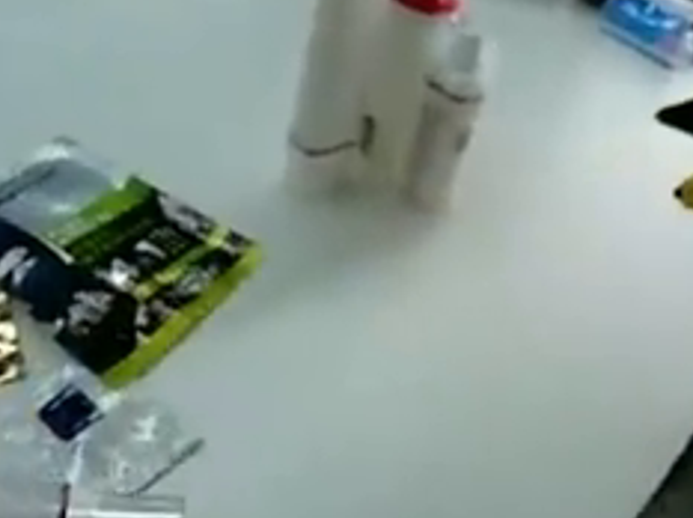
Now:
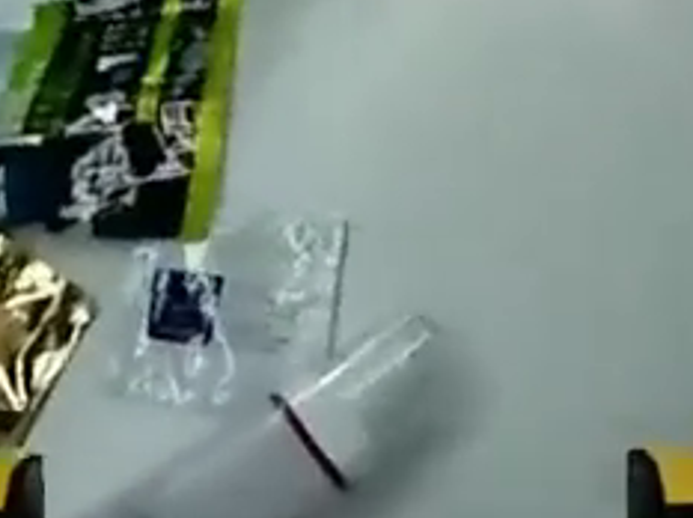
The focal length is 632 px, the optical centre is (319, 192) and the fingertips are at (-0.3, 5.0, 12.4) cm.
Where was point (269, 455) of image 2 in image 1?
out of view
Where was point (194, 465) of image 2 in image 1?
out of view
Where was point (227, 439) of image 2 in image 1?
[25, 488]
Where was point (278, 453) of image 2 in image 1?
out of view
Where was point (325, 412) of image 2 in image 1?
out of view
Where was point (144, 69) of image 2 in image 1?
[161, 268]
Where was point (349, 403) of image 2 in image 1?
out of view
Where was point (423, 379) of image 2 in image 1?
out of view
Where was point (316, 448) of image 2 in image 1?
out of view
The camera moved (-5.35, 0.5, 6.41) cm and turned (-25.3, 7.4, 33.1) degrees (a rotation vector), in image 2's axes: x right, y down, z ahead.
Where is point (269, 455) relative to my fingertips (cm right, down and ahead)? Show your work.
In image 1: out of view, so can't triangulate
Depth ≈ 13.3 cm
Right of the camera ≈ -1.1 cm
Down from the camera ≈ 5.9 cm
From the fingertips = (right, down, depth) − fingertips = (-1.1, 5.9, 13.3) − (-0.3, 5.0, 12.4) = (-0.8, 0.9, 0.9) cm
Between the fingers? maybe
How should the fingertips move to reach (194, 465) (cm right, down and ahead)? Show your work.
In image 1: out of view, so can't triangulate
Depth ≈ 13.6 cm
Right of the camera ≈ -2.9 cm
Down from the camera ≈ 6.4 cm
From the fingertips = (right, down, depth) − fingertips = (-2.9, 6.4, 13.6) − (-0.3, 5.0, 12.4) = (-2.6, 1.4, 1.2) cm
Between the fingers? maybe
